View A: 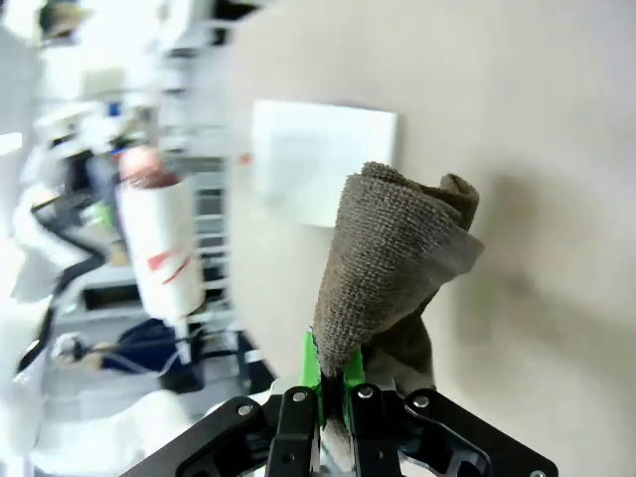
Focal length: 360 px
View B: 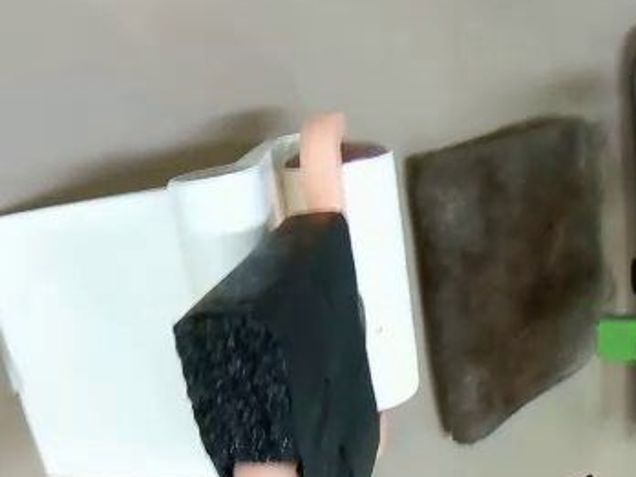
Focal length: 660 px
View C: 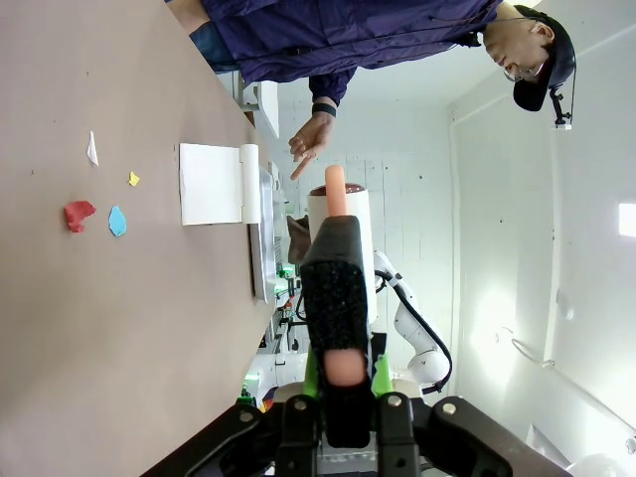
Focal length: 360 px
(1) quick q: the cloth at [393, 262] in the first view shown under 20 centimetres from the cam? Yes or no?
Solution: Yes.
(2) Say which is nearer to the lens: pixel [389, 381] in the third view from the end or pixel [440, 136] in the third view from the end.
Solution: Pixel [389, 381] in the third view from the end.
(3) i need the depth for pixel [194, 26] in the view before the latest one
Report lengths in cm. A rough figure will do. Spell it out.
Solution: Twenty-six centimetres.
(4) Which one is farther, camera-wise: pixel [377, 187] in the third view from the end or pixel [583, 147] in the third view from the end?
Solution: Pixel [583, 147] in the third view from the end.
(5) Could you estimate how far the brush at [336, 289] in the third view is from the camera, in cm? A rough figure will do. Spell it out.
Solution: Nine centimetres.
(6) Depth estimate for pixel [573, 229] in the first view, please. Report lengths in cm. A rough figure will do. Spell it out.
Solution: Seventeen centimetres.
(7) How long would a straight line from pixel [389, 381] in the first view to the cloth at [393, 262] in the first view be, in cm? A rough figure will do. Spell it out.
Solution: Four centimetres.
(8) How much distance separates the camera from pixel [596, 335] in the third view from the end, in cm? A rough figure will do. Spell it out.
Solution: Sixteen centimetres.
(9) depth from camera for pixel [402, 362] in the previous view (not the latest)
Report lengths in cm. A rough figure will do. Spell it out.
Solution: Twenty-seven centimetres.
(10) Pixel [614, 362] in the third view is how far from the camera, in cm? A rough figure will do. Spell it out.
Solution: One hundred fifty-five centimetres.
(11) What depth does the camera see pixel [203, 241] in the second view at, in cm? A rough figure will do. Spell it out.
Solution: Eighteen centimetres.
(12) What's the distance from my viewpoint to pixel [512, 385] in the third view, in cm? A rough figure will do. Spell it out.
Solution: Two hundred seventy-four centimetres.
